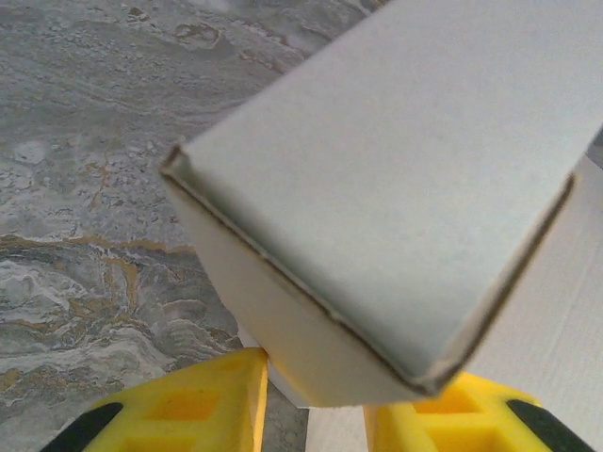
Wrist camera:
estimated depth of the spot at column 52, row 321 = 13.1 cm
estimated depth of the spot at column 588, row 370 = 18.6 cm
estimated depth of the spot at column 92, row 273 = 13.9 cm
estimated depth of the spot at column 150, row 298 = 14.2 cm
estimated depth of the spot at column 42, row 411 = 12.3 cm
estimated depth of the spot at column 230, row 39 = 18.8 cm
